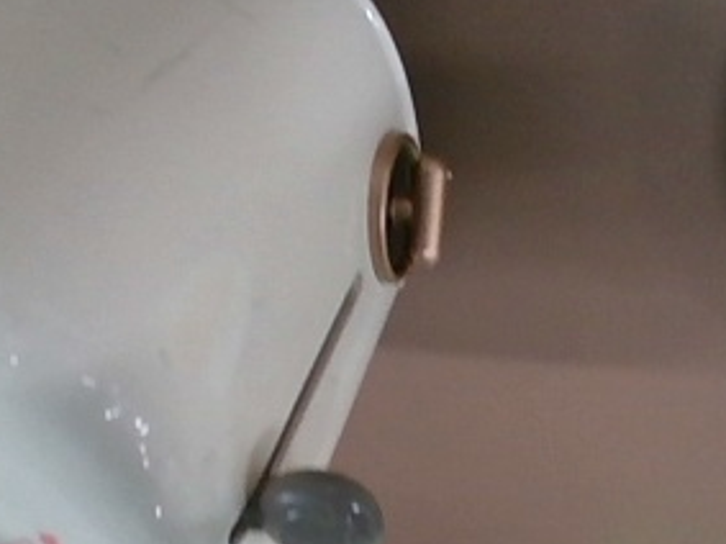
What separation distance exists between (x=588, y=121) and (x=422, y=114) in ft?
0.16

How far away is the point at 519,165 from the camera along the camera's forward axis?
0.956 feet

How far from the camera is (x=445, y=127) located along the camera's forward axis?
29.0cm

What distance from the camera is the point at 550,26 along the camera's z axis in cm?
26.1

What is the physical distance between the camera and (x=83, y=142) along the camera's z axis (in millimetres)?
187

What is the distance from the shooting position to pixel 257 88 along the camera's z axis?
0.700 ft

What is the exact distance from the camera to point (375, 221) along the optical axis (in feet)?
0.80

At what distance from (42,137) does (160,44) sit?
3.7cm

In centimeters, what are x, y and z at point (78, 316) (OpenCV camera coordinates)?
(-4.7, 0.8, 16.5)

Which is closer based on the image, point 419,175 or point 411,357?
point 419,175

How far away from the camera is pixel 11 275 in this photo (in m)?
0.17

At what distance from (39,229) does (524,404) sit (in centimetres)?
22.5

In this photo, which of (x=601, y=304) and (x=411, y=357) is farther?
(x=411, y=357)

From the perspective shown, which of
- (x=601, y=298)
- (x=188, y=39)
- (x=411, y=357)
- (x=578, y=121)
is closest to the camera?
(x=188, y=39)

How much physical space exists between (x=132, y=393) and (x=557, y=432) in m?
0.23

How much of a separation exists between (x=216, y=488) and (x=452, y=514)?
249mm

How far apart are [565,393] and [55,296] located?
223 mm

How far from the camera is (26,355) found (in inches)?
6.34

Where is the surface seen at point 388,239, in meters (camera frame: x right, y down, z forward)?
(0.007, -0.008, 0.252)

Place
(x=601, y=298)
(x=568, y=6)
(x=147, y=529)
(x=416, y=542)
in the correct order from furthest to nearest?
(x=416, y=542), (x=601, y=298), (x=568, y=6), (x=147, y=529)

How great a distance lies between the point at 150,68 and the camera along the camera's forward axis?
20.5 centimetres

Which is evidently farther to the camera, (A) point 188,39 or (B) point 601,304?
(B) point 601,304

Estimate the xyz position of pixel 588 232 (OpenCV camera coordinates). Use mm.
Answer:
(69, -12, 300)
